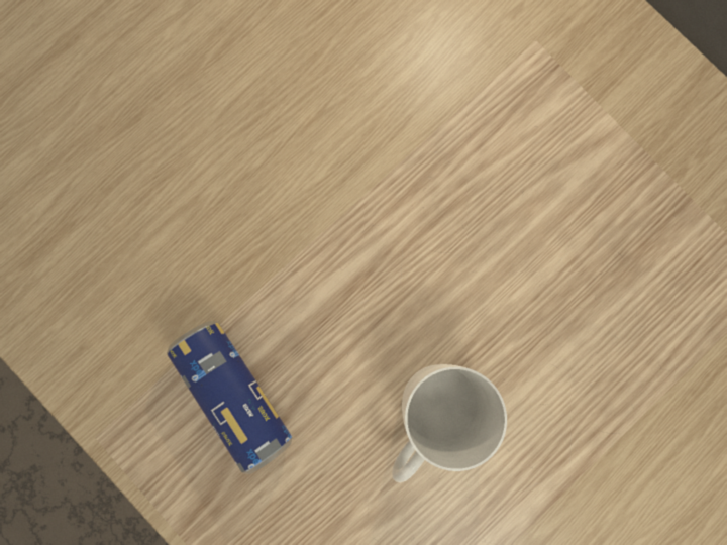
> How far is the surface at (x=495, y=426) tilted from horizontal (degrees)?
88
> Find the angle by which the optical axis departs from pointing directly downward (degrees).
5
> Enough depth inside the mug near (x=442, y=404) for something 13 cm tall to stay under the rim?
No
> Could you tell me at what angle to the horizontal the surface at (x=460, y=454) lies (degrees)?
87
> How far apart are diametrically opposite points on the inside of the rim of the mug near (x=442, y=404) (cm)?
8
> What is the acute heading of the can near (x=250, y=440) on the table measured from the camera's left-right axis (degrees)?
56
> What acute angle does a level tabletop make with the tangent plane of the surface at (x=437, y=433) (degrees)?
0
